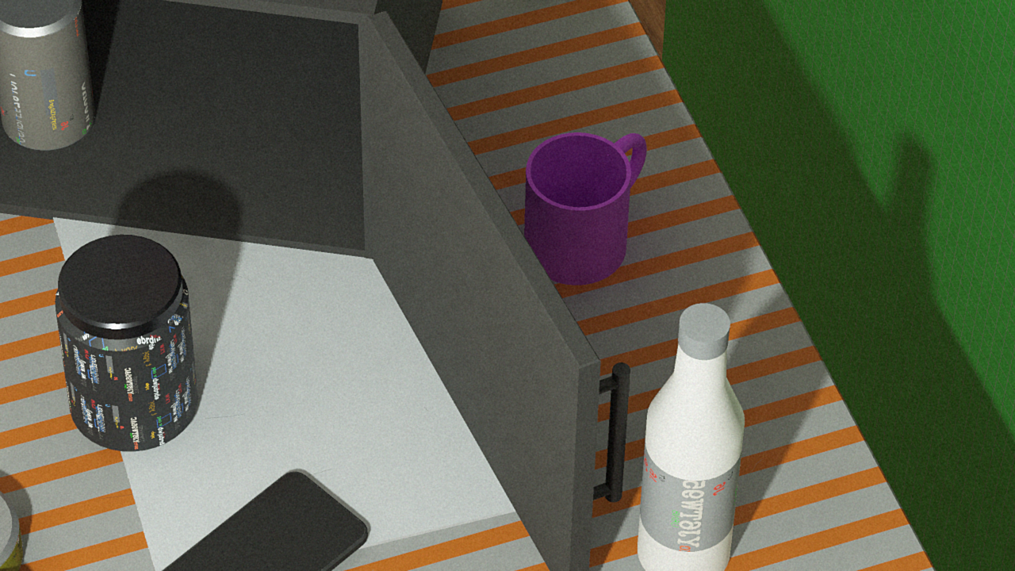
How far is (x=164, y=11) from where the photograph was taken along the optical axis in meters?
2.435

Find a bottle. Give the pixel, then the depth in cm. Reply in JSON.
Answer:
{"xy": [692, 454], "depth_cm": 201.6}

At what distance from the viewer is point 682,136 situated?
237.6cm

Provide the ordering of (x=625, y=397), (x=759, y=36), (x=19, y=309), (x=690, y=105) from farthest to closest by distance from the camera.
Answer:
(x=690, y=105)
(x=759, y=36)
(x=19, y=309)
(x=625, y=397)

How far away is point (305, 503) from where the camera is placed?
2.148 metres

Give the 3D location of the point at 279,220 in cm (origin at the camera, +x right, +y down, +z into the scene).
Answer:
(-15.8, -4.5, 230.6)

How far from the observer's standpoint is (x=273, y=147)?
2.350m

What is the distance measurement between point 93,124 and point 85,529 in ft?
1.140

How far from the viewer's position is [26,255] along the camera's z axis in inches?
90.37

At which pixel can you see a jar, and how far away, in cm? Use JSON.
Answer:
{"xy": [126, 342], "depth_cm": 209.6}

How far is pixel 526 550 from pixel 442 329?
0.157 meters

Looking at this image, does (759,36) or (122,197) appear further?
(759,36)

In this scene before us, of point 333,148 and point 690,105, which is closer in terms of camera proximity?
point 333,148

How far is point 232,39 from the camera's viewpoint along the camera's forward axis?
2418mm

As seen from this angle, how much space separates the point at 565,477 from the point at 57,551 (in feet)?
1.140

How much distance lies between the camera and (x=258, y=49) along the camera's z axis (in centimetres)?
241.2

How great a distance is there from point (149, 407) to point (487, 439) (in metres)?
0.220

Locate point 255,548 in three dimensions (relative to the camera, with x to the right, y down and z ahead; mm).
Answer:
(-161, 168, 2125)

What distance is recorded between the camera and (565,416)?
1.984m
